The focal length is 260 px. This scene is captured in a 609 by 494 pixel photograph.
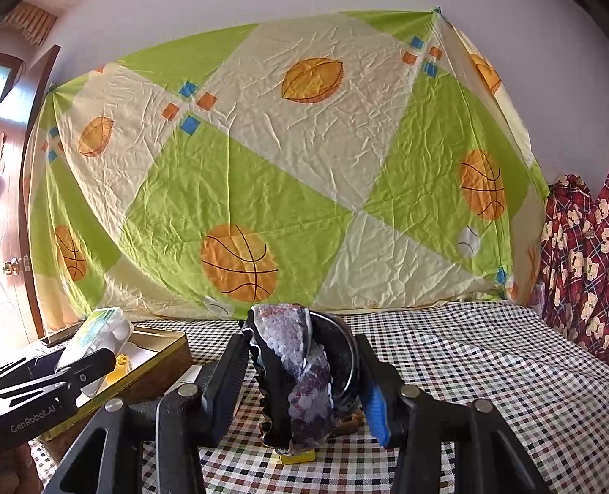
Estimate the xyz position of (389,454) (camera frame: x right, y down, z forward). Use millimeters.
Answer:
(74, 173, 160)

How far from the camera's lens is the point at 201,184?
0.484 m

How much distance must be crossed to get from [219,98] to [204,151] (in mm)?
129

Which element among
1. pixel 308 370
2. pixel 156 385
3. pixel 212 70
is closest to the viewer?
pixel 308 370

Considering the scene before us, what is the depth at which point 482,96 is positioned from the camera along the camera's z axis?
45.8 centimetres

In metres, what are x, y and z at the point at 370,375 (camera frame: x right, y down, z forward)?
(0.024, 0.045, 0.083)

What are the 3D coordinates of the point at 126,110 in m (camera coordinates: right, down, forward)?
(-0.436, -0.357, 0.471)

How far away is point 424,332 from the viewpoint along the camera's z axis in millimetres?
386

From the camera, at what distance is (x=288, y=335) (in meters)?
0.102

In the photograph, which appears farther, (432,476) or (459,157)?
(459,157)

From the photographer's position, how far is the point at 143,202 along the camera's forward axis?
0.488 meters

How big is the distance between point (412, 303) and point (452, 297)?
9.7 centimetres

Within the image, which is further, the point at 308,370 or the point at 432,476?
the point at 308,370

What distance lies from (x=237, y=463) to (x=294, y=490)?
0.059m

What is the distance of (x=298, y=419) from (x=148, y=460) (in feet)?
0.667

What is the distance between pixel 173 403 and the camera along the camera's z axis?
2.43 inches

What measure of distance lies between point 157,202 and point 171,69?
34.9cm

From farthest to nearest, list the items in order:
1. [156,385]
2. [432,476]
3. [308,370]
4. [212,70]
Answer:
[212,70] → [156,385] → [308,370] → [432,476]

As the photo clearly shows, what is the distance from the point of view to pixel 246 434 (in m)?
0.202

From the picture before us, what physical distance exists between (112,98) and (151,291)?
539 millimetres

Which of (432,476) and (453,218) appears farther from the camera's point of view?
(453,218)

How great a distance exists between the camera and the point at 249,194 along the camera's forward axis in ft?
1.592

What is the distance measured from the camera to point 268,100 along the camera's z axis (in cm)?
47.3
